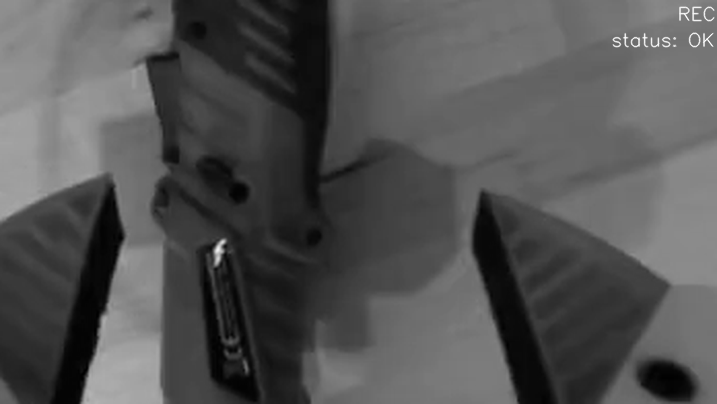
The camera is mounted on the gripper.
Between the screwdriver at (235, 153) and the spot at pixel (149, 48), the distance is 6 cm.
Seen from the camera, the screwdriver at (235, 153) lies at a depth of 22 cm.
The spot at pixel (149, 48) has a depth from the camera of 25 cm.
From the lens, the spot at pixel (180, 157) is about 22 cm away.
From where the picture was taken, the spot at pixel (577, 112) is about 26 cm away.
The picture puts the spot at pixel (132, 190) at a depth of 26 cm.
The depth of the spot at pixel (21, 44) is 24 cm.
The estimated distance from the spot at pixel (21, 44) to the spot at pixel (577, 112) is 19 cm.
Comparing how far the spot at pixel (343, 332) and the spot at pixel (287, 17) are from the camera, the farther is the spot at pixel (343, 332).
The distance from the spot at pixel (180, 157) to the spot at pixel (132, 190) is 4 cm.
